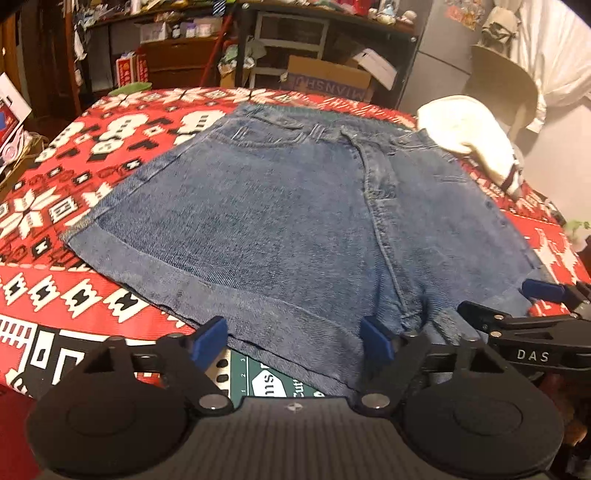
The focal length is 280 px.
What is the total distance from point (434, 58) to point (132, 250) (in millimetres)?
1715

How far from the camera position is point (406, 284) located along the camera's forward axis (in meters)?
0.20

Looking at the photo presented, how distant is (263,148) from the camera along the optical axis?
292 millimetres

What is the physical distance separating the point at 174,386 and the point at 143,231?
6.94 inches

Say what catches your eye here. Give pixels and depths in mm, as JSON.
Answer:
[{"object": "red patterned cloth", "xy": [92, 155], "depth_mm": 273}, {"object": "green cutting mat", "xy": [258, 380], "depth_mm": 151}]

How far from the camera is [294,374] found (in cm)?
15.2

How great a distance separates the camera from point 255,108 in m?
0.36

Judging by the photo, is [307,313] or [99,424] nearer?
[99,424]

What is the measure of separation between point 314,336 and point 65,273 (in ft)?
0.68

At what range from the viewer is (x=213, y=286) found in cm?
17.8

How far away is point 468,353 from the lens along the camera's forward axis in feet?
0.25

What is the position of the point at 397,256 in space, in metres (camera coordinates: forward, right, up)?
(0.216, 0.083, 0.001)

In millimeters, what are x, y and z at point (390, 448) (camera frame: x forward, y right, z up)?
(45, 20, -40)

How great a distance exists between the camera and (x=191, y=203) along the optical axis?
22.6 centimetres

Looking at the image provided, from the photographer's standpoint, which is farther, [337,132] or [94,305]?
[337,132]

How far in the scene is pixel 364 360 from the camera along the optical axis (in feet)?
0.50

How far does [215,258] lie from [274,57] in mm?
1793
